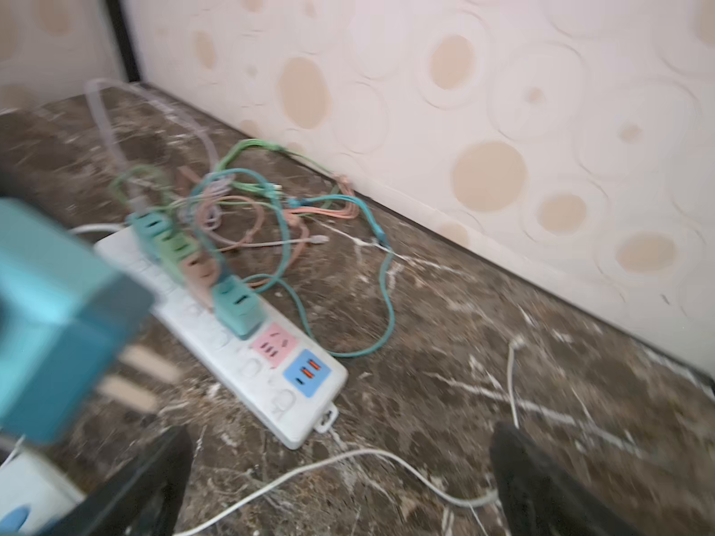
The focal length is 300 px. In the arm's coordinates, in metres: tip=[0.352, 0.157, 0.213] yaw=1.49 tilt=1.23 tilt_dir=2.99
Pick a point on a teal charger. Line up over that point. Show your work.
Teal charger: pixel (73, 308)
Going straight down, the gripper lands at: (292, 520)
Offset right in the image: about -0.066 m
Offset up in the image: about 0.012 m
Image right, in the arm's axes = (cos(yaw), sin(yaw)) = (cos(1.49), sin(1.49)) = (0.081, 0.997)
Image up, in the arm's axes = (-sin(yaw), cos(yaw)) = (-0.997, 0.081)
Move = offset right * image right + offset up * image up = -0.066 * (0.081, 0.997) + 0.012 * (-0.997, 0.081) = (-0.017, -0.065) m
New position = tip + move = (0.352, 0.157) + (-0.017, -0.065) = (0.335, 0.092) m
Distance to move = sqrt((-0.017)^2 + (-0.065)^2) = 0.067 m
Lined up already (within 0.02 m)? 0.067 >= 0.02, so no
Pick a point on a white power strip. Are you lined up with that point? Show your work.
White power strip: pixel (283, 376)
Going straight down, the gripper lands at: (292, 520)
Offset right in the image: about -0.020 m
Offset up in the image: about 0.097 m
Image right, in the arm's axes = (cos(yaw), sin(yaw)) = (cos(1.49), sin(1.49)) = (0.081, 0.997)
Image up, in the arm's axes = (-sin(yaw), cos(yaw)) = (-0.997, 0.081)
Move = offset right * image right + offset up * image up = -0.020 * (0.081, 0.997) + 0.097 * (-0.997, 0.081) = (-0.098, -0.012) m
New position = tip + move = (0.352, 0.157) + (-0.098, -0.012) = (0.254, 0.145) m
Distance to move = sqrt((-0.098)^2 + (-0.012)^2) = 0.099 m
Lined up (within 0.02 m)? 0.099 >= 0.02, so no
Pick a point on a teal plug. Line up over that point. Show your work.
Teal plug: pixel (238, 308)
Going straight down, the gripper lands at: (292, 520)
Offset right in the image: about -0.066 m
Offset up in the image: about 0.131 m
Image right, in the arm's axes = (cos(yaw), sin(yaw)) = (cos(1.49), sin(1.49)) = (0.081, 0.997)
Image up, in the arm's axes = (-sin(yaw), cos(yaw)) = (-0.997, 0.081)
Move = offset right * image right + offset up * image up = -0.066 * (0.081, 0.997) + 0.131 * (-0.997, 0.081) = (-0.136, -0.055) m
New position = tip + move = (0.352, 0.157) + (-0.136, -0.055) = (0.216, 0.102) m
Distance to move = sqrt((-0.136)^2 + (-0.055)^2) = 0.147 m
Lined up already (within 0.02 m)? 0.147 >= 0.02, so no
